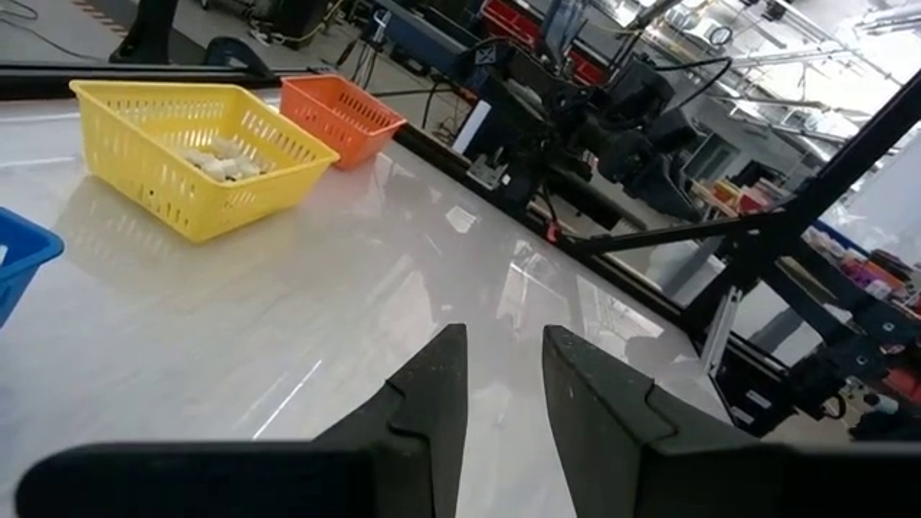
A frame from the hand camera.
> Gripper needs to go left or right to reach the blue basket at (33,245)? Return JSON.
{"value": "left"}
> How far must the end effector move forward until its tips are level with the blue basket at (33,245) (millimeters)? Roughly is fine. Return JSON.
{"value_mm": 72}
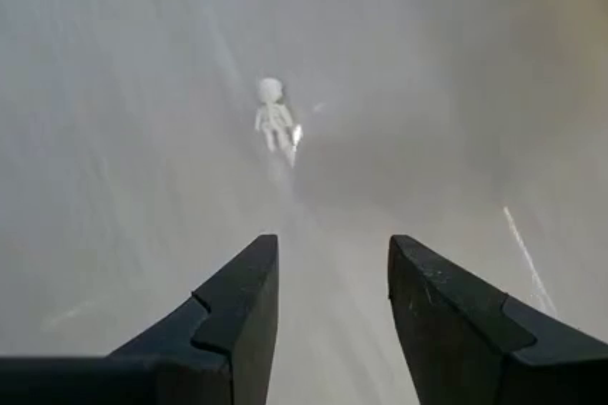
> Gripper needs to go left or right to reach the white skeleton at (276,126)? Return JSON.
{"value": "left"}
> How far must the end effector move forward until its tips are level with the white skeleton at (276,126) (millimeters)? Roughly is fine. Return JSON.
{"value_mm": 122}
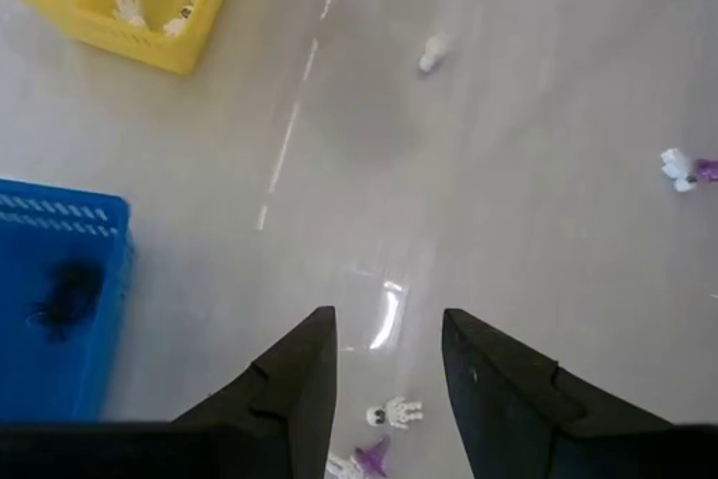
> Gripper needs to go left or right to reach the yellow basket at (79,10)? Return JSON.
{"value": "left"}
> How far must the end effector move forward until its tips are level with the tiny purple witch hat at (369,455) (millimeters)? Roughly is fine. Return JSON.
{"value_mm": 121}
